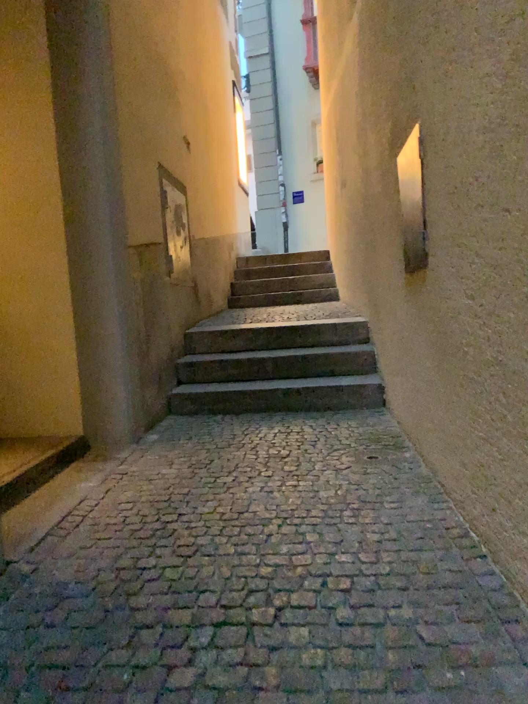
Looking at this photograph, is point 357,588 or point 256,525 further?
point 256,525

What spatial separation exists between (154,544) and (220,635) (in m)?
0.56

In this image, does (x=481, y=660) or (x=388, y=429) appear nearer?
(x=481, y=660)

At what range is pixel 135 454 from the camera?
112 inches

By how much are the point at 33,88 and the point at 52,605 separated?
2.59 m

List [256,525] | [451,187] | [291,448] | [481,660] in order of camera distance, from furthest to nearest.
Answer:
1. [291,448]
2. [256,525]
3. [451,187]
4. [481,660]

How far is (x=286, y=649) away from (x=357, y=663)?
0.15 meters

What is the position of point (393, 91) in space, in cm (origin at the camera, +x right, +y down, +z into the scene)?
(61, -118, 271)

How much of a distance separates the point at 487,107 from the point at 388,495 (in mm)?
1308

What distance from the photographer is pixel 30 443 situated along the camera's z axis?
2.92 m

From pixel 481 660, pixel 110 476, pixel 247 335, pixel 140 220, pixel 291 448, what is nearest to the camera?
pixel 481 660

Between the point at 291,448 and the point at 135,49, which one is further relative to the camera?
the point at 135,49

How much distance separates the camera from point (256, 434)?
3.09 meters

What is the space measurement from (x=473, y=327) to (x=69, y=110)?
7.76 ft

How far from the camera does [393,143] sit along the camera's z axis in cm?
272

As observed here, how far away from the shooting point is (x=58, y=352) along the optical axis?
3.06 m

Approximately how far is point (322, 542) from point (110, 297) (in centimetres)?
181

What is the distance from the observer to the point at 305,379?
3.89 metres

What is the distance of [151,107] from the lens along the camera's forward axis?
3.77 metres

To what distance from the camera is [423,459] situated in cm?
247

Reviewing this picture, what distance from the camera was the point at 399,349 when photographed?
10.2ft

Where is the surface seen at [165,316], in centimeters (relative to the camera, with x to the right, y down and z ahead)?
(-64, -18, 384)

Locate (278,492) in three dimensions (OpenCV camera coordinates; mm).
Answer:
(56, 555, 2184)
